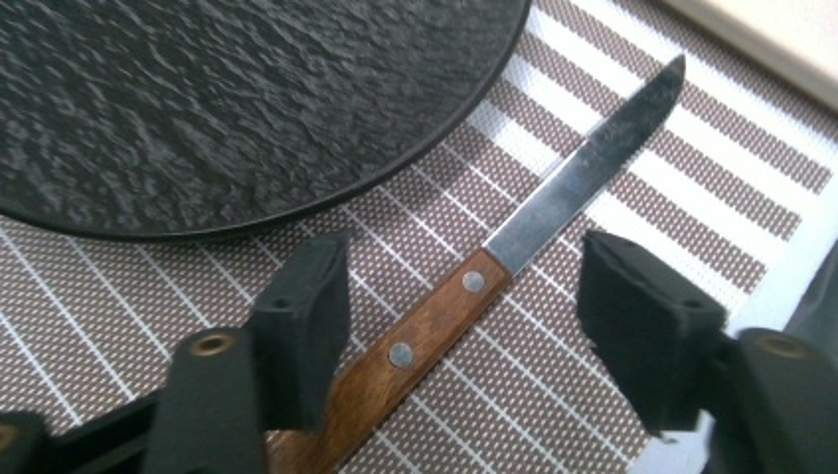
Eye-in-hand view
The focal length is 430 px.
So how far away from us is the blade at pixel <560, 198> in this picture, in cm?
The camera is 13.2 centimetres from the blade at pixel <560, 198>.
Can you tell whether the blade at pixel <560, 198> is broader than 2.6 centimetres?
No.
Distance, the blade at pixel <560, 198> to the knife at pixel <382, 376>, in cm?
The distance is about 7.5 centimetres.
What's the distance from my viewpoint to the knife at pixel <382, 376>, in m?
Somewhere near 0.111 metres.
